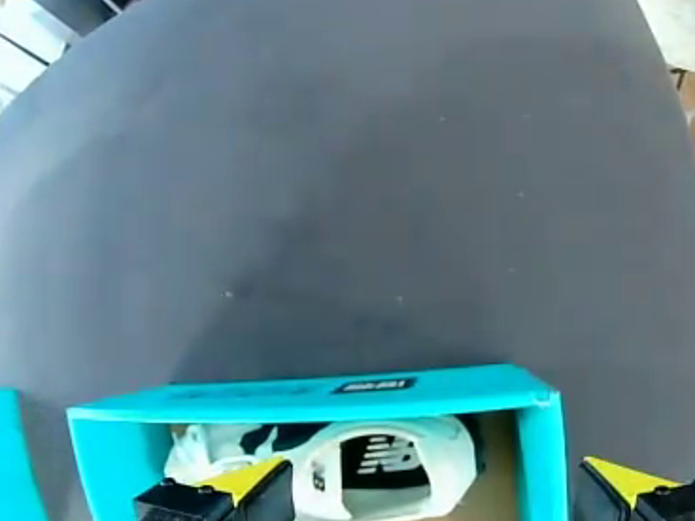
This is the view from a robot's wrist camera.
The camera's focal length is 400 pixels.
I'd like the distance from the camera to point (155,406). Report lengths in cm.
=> 25.9 centimetres.
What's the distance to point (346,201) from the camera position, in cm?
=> Around 37.1 centimetres.
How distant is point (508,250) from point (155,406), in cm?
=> Close to 31.4 centimetres.
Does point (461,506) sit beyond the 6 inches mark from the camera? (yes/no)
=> yes
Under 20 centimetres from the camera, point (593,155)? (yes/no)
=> no
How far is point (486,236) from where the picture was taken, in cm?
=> Estimated at 33.3 centimetres.
